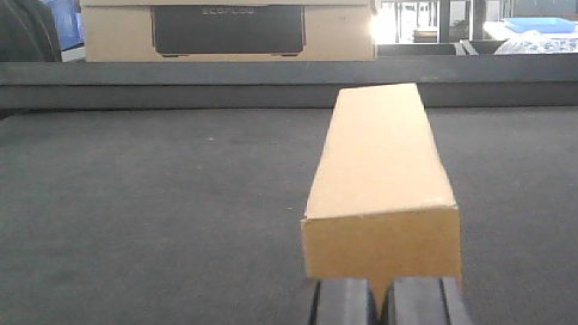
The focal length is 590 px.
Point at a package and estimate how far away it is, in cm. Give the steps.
Position in the image: (382, 188)
Endpoints: (307, 203), (452, 188)
Size in the image = √((452 - 307)² + (203 - 188)²) = 146 px
Physical size ≈ 5.1 cm
Depth = focal length · physical size / size in the image = 590 · 5.1 / 146 = 20.6 cm
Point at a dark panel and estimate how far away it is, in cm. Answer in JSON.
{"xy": [228, 30], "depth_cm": 95.2}
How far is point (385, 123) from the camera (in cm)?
30.7
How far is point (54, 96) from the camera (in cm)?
96.5
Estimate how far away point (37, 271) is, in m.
0.475
